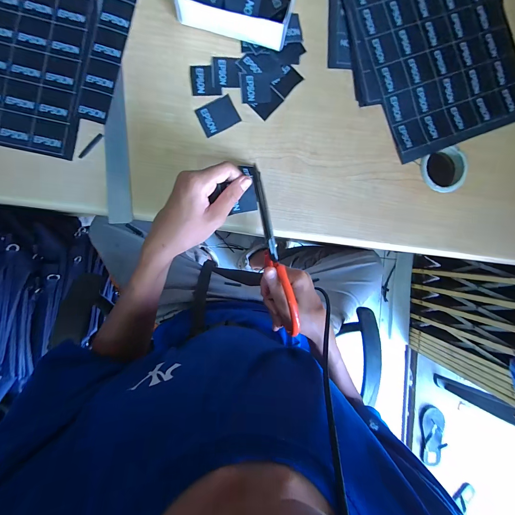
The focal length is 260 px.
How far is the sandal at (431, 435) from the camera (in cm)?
114.5
